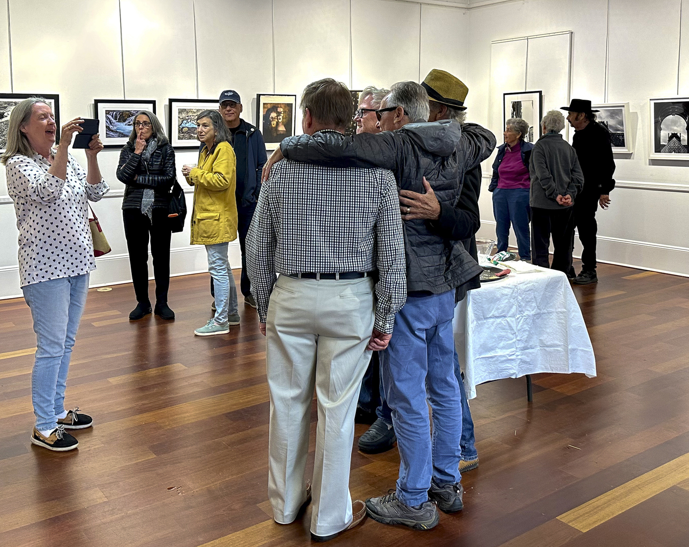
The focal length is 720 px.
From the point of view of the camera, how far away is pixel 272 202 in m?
2.88

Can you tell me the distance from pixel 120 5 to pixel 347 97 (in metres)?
6.30

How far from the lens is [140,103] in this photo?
27.5ft

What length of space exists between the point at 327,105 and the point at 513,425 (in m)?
2.50

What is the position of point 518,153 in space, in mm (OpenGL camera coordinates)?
(2068, 1424, -8621)

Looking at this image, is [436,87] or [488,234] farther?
[488,234]

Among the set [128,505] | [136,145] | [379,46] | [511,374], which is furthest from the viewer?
[379,46]

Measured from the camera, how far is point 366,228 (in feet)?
9.35

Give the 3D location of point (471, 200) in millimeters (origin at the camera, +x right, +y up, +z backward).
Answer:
(575, 330, -3281)

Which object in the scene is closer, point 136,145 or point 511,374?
point 511,374

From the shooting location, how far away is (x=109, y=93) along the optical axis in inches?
322

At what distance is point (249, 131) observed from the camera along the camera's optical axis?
22.2 feet

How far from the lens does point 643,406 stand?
4.69m

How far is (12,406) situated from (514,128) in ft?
20.2

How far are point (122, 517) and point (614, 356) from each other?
3.97 metres

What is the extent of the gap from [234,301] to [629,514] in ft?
13.8

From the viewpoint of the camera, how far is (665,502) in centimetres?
345

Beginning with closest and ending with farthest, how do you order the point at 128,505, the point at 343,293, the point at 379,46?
the point at 343,293 → the point at 128,505 → the point at 379,46

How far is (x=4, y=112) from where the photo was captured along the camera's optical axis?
24.5ft

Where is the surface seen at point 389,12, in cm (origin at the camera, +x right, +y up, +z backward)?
(65, 379, -1052)

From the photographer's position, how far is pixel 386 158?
285cm

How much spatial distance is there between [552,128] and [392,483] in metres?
5.26

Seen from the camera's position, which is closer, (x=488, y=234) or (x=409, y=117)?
(x=409, y=117)
